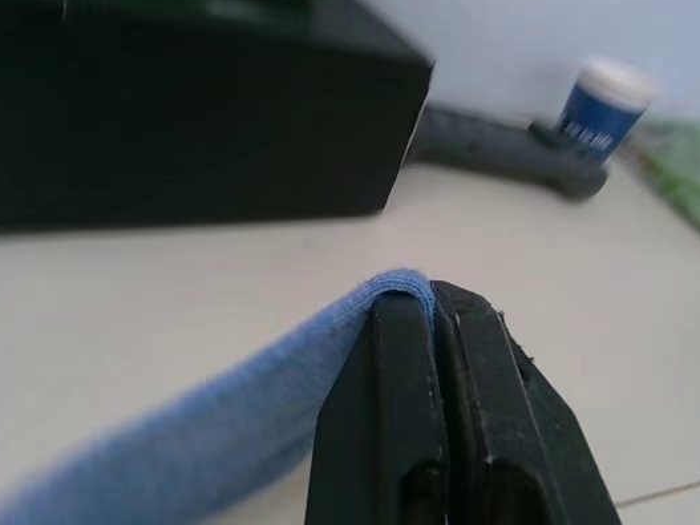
Does the spot at [484, 366] fall at a range of less than 200 mm from the camera?
a. Yes b. No
Answer: a. Yes
Which is the more distant of the spot at [482, 319] and the spot at [409, 106]?
a. the spot at [409, 106] b. the spot at [482, 319]
Answer: a. the spot at [409, 106]
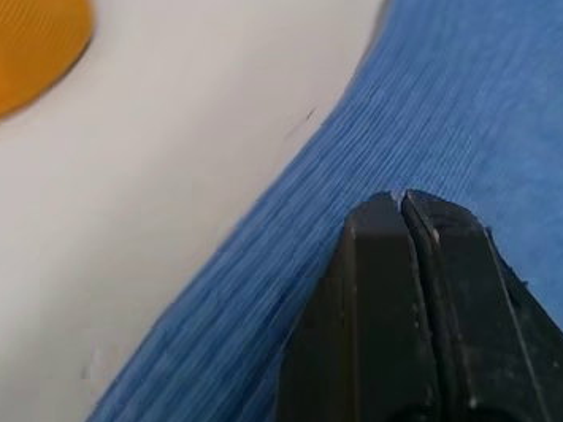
Does the spot at [21, 224] fall at a range of less than 80 mm from the camera?
a. Yes b. No
Answer: b. No
Which is the more distant of the spot at [80, 202] and the spot at [130, 48]?
a. the spot at [130, 48] b. the spot at [80, 202]
Answer: a. the spot at [130, 48]
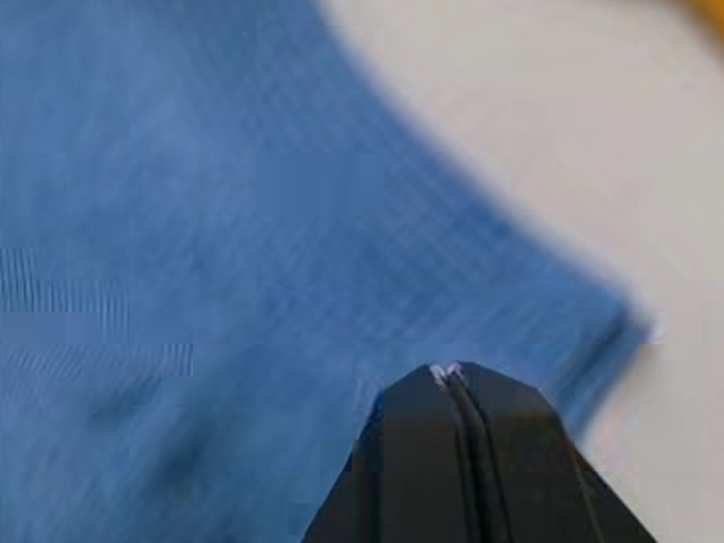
Does the spot at [557, 10] fall at a range of less than 400 mm from the camera?
a. Yes b. No
Answer: a. Yes
